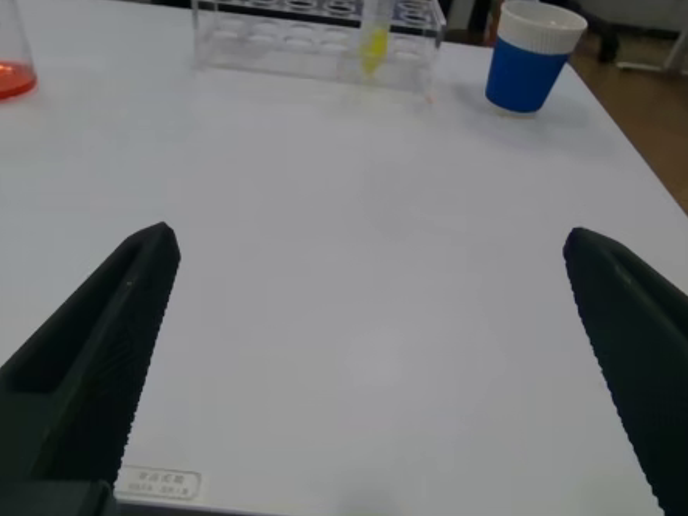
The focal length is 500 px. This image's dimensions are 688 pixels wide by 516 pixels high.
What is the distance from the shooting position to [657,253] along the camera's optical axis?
36.8 cm

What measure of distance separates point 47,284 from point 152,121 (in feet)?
0.630

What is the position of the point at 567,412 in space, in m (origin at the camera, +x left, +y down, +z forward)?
(-0.115, 0.079, 0.258)

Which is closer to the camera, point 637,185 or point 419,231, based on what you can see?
point 419,231

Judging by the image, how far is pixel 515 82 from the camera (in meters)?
0.481

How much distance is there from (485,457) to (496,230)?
0.179 meters

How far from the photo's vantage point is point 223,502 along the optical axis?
0.204 meters

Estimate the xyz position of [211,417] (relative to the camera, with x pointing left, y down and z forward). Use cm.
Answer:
(6.2, 7.4, 23.2)

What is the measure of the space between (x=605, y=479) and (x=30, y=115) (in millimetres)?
471

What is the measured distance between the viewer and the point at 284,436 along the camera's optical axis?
23.0cm

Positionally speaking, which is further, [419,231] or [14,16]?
[14,16]

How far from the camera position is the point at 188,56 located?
1.715 feet

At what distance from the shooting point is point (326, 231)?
34.2cm

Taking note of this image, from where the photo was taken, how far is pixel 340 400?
0.811ft

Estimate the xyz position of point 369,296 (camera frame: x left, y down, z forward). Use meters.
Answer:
(-0.015, 0.023, 0.301)

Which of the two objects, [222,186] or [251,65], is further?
[251,65]

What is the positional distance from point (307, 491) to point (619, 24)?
149.24 inches

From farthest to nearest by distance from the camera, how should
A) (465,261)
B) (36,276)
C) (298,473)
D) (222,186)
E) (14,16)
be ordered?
(14,16) > (222,186) > (465,261) > (36,276) > (298,473)

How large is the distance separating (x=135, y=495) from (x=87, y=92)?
1.228 ft

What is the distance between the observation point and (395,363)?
268mm

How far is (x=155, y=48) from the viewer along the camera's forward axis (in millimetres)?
526

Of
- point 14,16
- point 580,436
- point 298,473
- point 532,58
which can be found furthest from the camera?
point 532,58

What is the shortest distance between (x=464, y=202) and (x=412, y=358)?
16.0 cm
